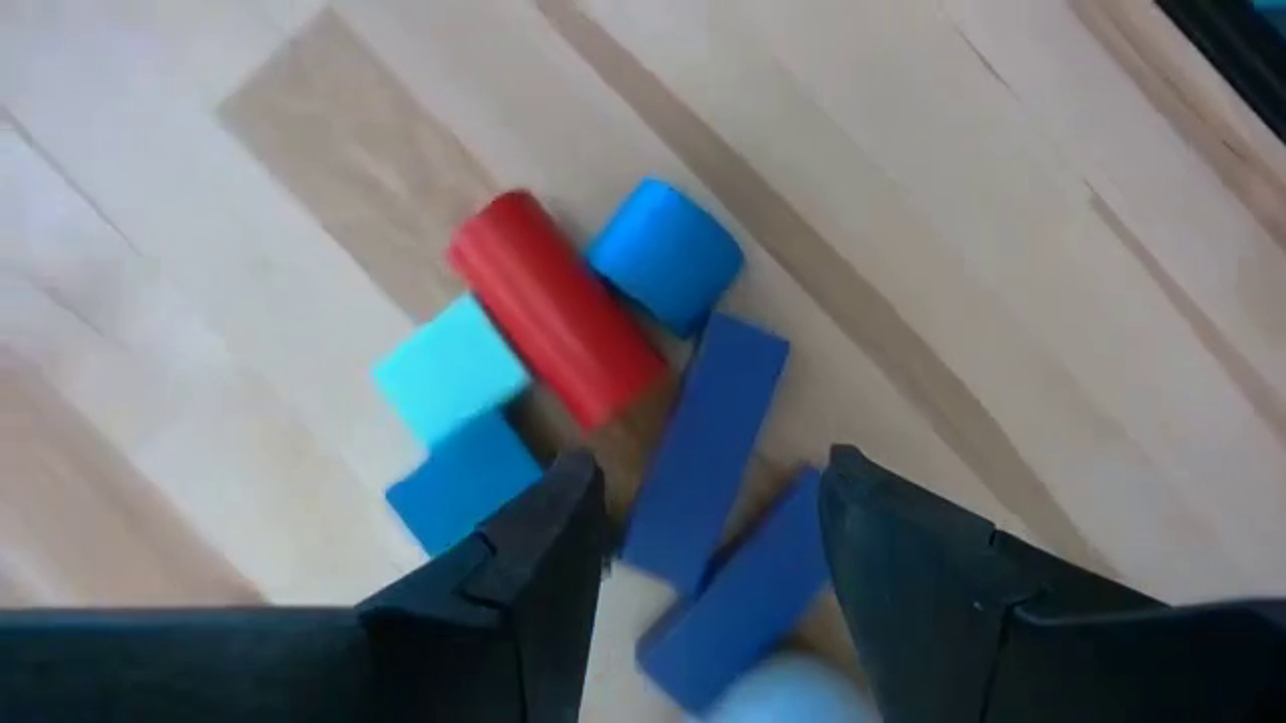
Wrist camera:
Query: Turning the picture a quarter turn counterclockwise, is the teal cube @ <449, 378> then below or above the blue half-round block @ <668, 258>?
a) below
b) above
Result: a)
Query: A bar sliding in from the left side of the image would reach which one last, the blue half-round block @ <668, 258> or the teal cube @ <449, 378>?
a) the blue half-round block
b) the teal cube
Result: a)
